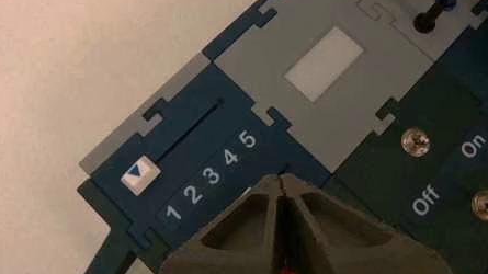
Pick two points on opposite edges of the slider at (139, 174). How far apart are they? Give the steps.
Physical span ≈ 2.0 cm
Edge pixels: (127, 187), (152, 162)
Span in the image = √((152 - 127)² + (187 - 162)²) = 35 px
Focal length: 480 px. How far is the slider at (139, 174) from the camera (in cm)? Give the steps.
Depth = focal length · physical span / span in the image = 480 · 2.0 / 35 = 27.4 cm
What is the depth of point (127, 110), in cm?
37.8
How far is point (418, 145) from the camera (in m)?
0.287
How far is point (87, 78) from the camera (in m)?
0.384
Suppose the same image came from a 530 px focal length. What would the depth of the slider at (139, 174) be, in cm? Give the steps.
Depth = focal length · physical span / span in the image = 530 · 2.0 / 35 = 30.3 cm
